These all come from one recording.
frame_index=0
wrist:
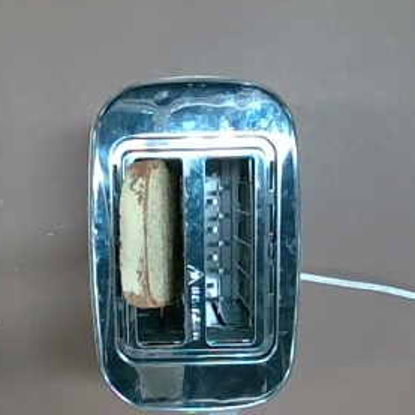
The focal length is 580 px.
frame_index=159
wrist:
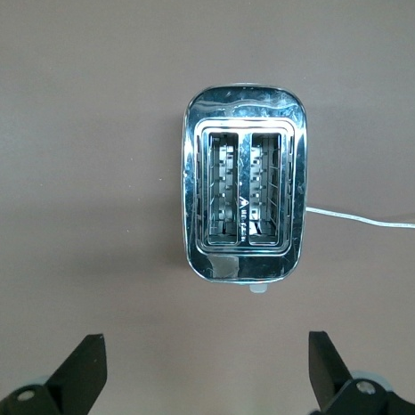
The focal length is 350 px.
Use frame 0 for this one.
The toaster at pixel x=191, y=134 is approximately 15 cm in width.
